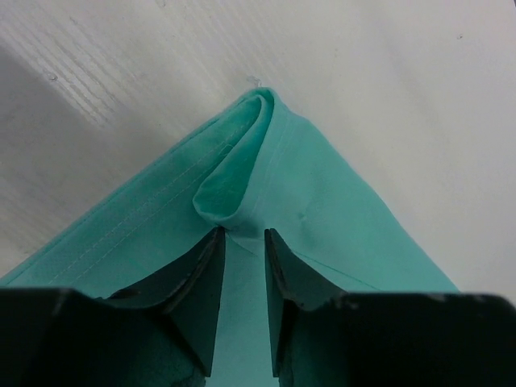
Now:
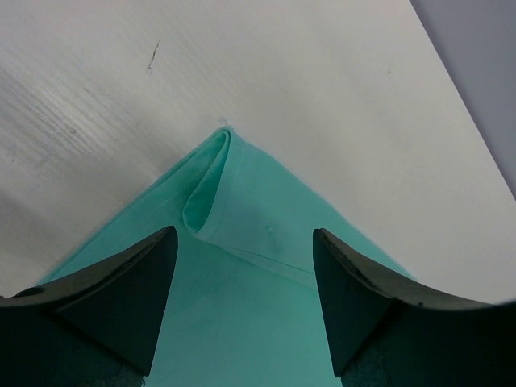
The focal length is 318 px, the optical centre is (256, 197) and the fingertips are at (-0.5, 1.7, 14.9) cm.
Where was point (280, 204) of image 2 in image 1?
[321, 189]
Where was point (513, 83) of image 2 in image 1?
out of view
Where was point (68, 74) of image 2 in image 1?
out of view
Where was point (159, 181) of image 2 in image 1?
[165, 154]
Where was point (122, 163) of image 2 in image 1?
[119, 126]
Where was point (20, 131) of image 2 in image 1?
out of view
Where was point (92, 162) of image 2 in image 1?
[79, 122]
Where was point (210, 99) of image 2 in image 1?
[241, 49]
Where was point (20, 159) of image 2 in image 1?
out of view
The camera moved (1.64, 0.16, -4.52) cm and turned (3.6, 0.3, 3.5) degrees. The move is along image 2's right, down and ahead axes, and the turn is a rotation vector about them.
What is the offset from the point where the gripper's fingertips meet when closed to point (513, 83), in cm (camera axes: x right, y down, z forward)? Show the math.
In image 1: out of view, so can't triangulate
Depth by eye ≈ 24.8 cm
Right of the camera ≈ 20.3 cm
Down from the camera ≈ -9.0 cm
Offset = (right, down, depth) - fingertips = (20.3, -9.0, 24.8) - (-0.5, 1.7, 14.9) = (20.8, -10.7, 9.9) cm
Between the fingers? no
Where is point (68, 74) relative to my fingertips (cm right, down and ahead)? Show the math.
In image 1: out of view, so can't triangulate
Depth by eye ≈ 16.7 cm
Right of the camera = (x - centre x) × depth / focal length = (68 - 256) × 16.7 / 318 = -9.9 cm
Down from the camera = (y - centre y) × depth / focal length = (74 - 197) × 16.7 / 318 = -6.5 cm
Offset = (right, down, depth) - fingertips = (-9.9, -6.5, 16.7) - (-0.5, 1.7, 14.9) = (-9.4, -8.2, 1.8) cm
Between the fingers? no
